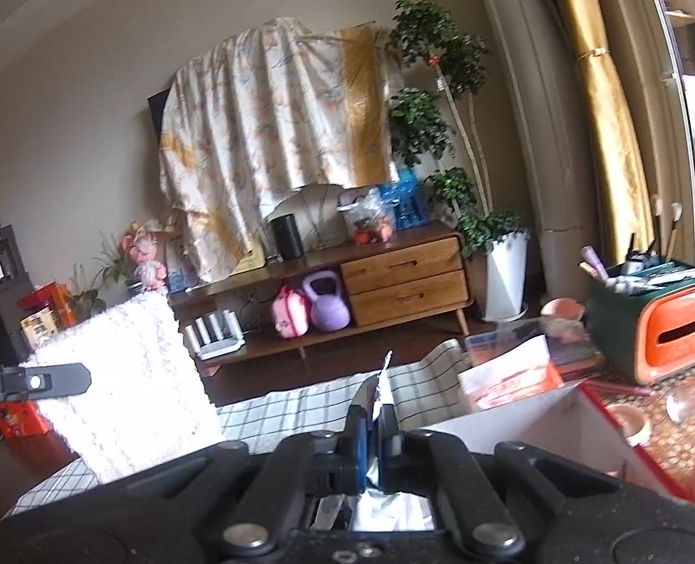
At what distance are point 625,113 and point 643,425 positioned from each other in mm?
1419

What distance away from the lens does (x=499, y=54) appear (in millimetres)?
1638

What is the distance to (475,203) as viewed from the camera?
6.110 ft

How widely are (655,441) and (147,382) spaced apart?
53.9cm

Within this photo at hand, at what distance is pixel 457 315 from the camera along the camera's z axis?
1.880m

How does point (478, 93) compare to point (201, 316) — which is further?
point (201, 316)

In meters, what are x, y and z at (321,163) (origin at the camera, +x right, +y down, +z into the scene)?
(-0.120, -0.538, 1.861)

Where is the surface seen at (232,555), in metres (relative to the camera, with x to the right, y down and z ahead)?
(-0.017, 0.038, 0.049)

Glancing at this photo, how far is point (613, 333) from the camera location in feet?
1.646

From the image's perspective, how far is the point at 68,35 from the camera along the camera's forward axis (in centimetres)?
181.4

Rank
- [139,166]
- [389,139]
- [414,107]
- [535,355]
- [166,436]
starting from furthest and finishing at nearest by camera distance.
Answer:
1. [139,166]
2. [389,139]
3. [414,107]
4. [535,355]
5. [166,436]

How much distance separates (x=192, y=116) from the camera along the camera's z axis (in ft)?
6.173

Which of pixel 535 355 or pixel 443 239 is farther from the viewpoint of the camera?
pixel 443 239

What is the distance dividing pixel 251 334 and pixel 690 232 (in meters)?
2.112

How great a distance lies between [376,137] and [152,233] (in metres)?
1.248

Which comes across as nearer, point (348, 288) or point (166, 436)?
point (166, 436)

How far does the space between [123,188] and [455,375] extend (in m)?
2.104

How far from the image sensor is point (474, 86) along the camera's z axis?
168.2cm

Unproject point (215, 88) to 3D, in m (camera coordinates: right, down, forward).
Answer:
(-0.652, -0.957, 1.849)

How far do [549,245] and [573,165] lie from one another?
1.297 feet

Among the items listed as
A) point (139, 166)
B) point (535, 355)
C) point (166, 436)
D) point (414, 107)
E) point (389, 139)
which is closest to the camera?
point (166, 436)

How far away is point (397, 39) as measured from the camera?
1.631 m

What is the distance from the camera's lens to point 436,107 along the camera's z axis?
174.9 centimetres
